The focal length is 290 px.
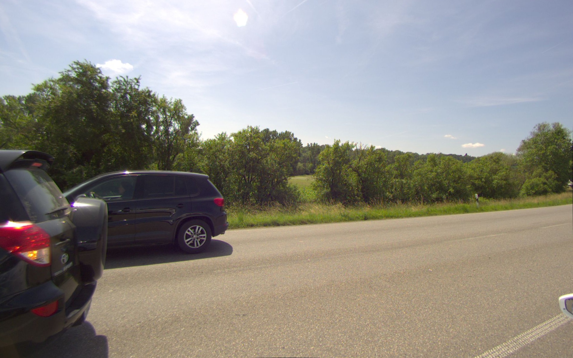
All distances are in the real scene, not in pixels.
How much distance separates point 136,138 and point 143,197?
11019 millimetres

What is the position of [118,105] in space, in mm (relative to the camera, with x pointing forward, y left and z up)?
(15998, 9248, 3965)

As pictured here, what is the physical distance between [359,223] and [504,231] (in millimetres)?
4420

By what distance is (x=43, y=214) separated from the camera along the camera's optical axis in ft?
7.13

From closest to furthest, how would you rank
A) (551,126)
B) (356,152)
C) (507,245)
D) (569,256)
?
1. (569,256)
2. (507,245)
3. (356,152)
4. (551,126)

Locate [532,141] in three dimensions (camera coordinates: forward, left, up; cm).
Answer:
(6137, -5084, 790)

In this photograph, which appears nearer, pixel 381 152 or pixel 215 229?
pixel 215 229

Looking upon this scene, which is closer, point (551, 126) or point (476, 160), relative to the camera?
point (476, 160)

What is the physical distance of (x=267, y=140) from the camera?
61.2ft

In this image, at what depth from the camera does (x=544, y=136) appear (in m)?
61.9

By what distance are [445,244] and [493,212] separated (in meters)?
10.1

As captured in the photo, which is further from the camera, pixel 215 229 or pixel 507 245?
pixel 507 245

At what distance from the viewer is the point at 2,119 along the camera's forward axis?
48.4 ft

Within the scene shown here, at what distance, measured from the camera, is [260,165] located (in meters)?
19.2

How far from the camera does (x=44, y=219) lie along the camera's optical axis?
2.28m

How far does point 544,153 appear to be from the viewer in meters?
59.2

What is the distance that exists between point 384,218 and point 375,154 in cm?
1271

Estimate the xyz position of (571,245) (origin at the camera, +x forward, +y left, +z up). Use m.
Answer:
(7.21, -6.95, -1.53)

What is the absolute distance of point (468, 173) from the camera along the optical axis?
28.5 meters

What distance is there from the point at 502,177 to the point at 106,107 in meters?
42.3

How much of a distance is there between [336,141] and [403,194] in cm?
902

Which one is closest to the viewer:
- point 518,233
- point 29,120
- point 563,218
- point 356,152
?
point 518,233

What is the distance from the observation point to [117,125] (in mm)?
14052
